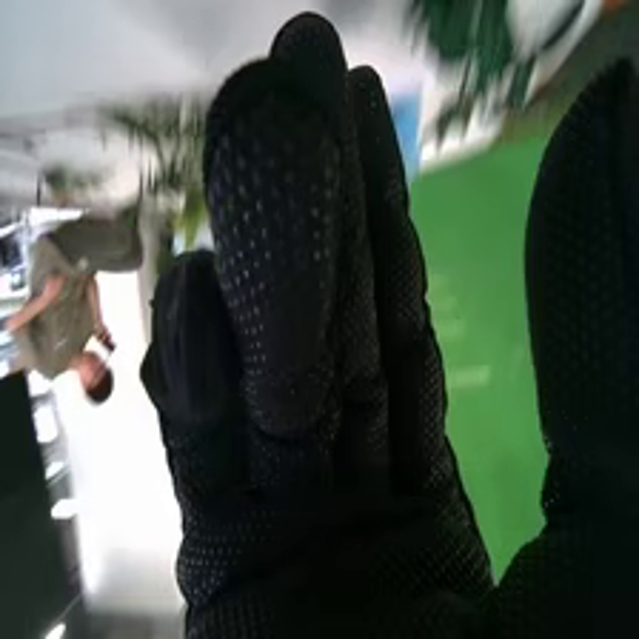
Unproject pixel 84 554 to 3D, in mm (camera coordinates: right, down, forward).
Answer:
(-2309, 1295, 3090)

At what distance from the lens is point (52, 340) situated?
6.763 ft

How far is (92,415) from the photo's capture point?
115.94 inches

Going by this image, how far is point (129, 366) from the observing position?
285.1cm

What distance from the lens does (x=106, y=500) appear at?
2.997m

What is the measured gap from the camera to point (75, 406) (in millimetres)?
2968

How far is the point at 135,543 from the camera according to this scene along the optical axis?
2.985m

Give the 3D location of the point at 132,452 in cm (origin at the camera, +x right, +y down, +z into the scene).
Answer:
(-172.9, 69.1, 291.2)

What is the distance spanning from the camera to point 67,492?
3042mm

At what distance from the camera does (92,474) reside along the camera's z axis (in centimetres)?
299.9

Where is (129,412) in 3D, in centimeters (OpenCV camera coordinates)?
(-173.8, 48.2, 288.4)

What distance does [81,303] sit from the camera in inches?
86.09
